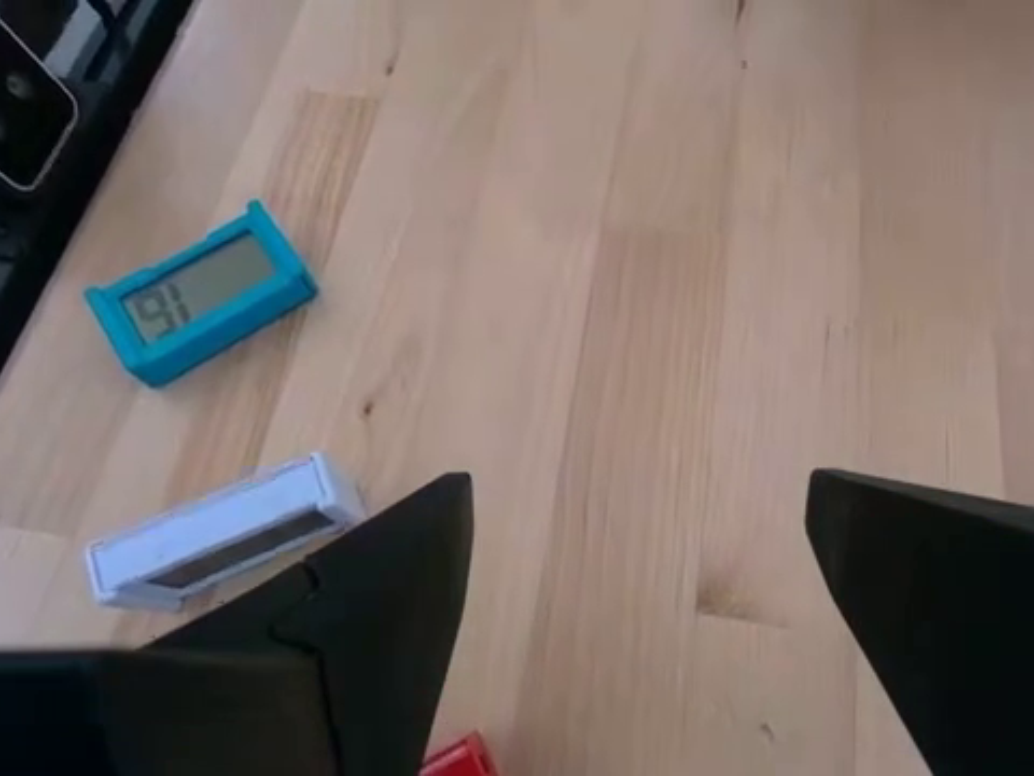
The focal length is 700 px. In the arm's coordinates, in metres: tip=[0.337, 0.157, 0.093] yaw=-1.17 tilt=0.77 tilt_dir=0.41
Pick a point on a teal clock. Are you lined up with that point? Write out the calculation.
Teal clock: pixel (194, 302)
Going straight down, the gripper lands at: (619, 594)
Error right in the image ≈ -0.138 m
Error up in the image ≈ 0.088 m
Image right, in the arm's axes = (cos(yaw), sin(yaw)) = (cos(-1.17), sin(-1.17)) = (0.390, -0.921)
Image up, in the arm's axes = (-sin(yaw), cos(yaw)) = (0.921, 0.390)
Move = error right · image right + error up · image up = -0.138 · (0.390, -0.921) + 0.088 · (0.921, 0.390) = (0.027, 0.161) m
Goal = tip + move = (0.337, 0.157) + (0.027, 0.161) = (0.364, 0.318) m
Length of the move = √(0.027² + 0.161²) = 0.163 m
Lined up (within 0.02 m)? 0.163 ≥ 0.02, so no
